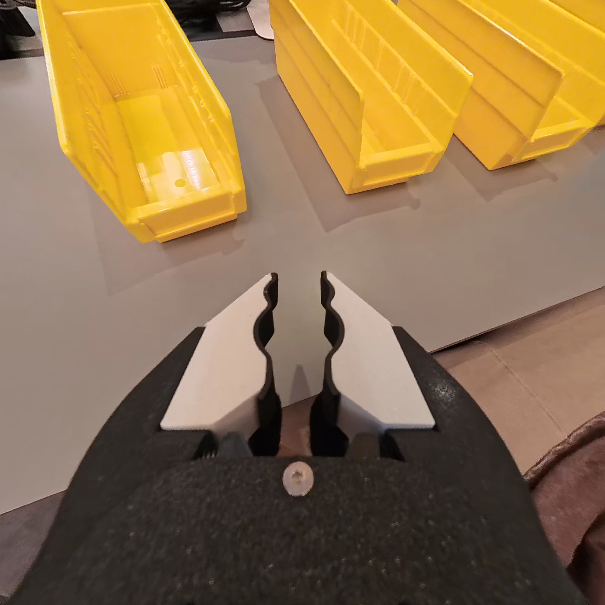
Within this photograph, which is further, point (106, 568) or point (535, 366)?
point (535, 366)

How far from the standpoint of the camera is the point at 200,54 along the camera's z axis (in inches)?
15.74

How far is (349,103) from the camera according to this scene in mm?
213

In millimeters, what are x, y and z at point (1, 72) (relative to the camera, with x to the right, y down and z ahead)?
(-418, -320, 353)

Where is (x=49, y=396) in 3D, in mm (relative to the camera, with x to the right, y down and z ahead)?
(-187, 69, 188)

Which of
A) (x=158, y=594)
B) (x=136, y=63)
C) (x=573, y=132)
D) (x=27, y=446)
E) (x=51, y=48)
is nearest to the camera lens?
(x=158, y=594)

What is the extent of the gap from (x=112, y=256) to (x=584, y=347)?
1.569ft

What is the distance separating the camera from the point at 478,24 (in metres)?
0.269

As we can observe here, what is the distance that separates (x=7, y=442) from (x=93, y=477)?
20.9 centimetres

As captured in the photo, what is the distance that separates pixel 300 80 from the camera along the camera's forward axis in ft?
1.013

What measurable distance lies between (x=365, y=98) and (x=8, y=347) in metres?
0.452

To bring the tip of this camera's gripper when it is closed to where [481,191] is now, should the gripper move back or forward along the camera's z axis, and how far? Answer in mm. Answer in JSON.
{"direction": "forward", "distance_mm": 148}

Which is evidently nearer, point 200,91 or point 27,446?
point 27,446

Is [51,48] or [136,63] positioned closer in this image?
[51,48]

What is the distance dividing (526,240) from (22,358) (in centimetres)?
47.8

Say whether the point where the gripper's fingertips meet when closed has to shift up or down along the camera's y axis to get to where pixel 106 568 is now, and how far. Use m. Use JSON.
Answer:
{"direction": "down", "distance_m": 0.056}

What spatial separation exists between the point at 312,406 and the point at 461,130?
1.272ft

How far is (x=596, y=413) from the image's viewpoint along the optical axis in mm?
232

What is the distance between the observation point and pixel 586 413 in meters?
0.232

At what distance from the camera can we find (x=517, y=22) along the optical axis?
0.313 metres

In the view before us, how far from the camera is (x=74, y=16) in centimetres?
27.5

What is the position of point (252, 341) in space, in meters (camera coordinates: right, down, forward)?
(-0.017, 0.013, 0.088)

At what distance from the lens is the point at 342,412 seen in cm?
7.1

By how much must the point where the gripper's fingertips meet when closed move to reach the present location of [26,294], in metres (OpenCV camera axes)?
(-0.239, 0.008, 0.067)

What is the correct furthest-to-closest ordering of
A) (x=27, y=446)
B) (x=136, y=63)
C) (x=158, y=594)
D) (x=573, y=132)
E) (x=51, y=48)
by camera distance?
(x=136, y=63)
(x=573, y=132)
(x=51, y=48)
(x=27, y=446)
(x=158, y=594)

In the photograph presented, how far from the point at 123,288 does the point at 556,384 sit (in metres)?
0.414

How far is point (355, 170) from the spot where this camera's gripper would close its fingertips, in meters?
0.150
